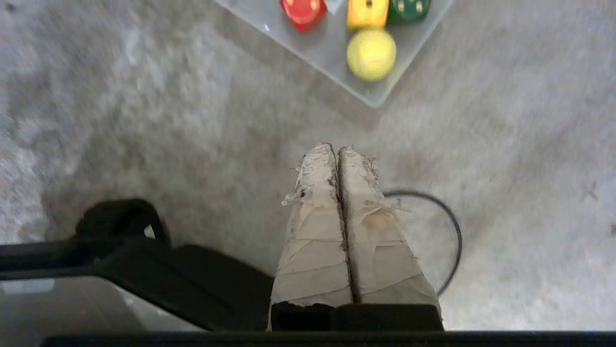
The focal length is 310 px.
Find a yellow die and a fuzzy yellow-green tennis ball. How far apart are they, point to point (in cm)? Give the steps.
Yellow die: at (366, 15), depth ≈ 38.6 cm
Fuzzy yellow-green tennis ball: at (371, 51), depth ≈ 38.8 cm
Offset in the image plane ≈ 4.5 cm
Depth offset = 38.8 - 38.6 = 0.2 cm
Total distance = √(offset in the image plane² + depth offset²) = √(4.5² + 0.2²) = 4.5 cm
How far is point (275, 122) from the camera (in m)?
0.483
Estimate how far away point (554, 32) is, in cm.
42.7
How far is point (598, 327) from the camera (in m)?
0.566
